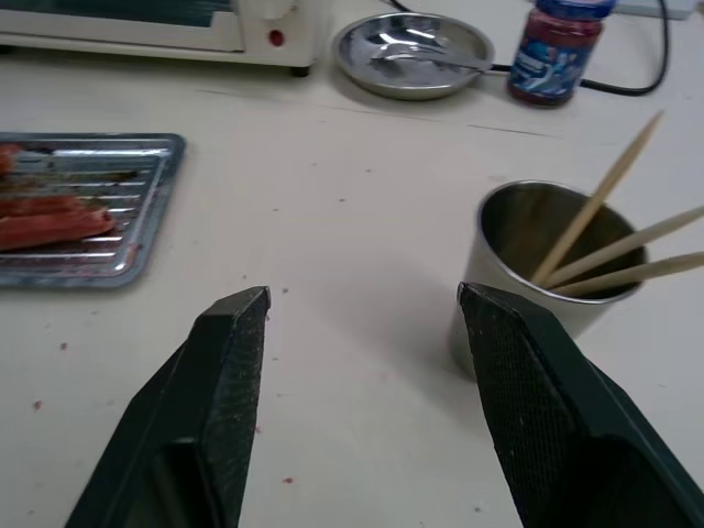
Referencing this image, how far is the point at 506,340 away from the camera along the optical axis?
79 millimetres

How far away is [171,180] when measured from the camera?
310 mm

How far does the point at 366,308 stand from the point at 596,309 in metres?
0.124

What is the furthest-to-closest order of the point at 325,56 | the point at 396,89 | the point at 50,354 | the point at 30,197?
the point at 325,56, the point at 396,89, the point at 30,197, the point at 50,354

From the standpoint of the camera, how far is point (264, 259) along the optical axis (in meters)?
0.276

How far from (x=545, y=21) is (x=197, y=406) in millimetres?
397

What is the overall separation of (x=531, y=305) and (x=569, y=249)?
0.412ft

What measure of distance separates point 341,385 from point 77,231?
0.189 m

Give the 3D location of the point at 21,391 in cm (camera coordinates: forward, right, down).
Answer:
(21.4, -16.2, 6.3)

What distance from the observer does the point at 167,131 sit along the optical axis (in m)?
0.372

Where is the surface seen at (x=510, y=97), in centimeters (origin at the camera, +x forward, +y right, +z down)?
(41.4, 15.9, -16.1)

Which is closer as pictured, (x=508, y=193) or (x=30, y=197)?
(x=508, y=193)

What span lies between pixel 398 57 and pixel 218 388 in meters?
0.445

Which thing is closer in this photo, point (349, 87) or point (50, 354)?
point (50, 354)

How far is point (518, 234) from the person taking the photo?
19.7 centimetres

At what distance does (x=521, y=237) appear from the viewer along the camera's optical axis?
0.198 m

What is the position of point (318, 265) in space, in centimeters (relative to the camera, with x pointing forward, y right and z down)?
(27.2, -1.7, 0.1)

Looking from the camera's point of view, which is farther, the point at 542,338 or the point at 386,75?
the point at 386,75

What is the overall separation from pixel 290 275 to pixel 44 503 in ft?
0.519

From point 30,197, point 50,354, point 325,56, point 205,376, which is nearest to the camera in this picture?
point 205,376

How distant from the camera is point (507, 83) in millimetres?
409

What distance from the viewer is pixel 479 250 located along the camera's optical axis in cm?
17.2

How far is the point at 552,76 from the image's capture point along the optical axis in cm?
36.5
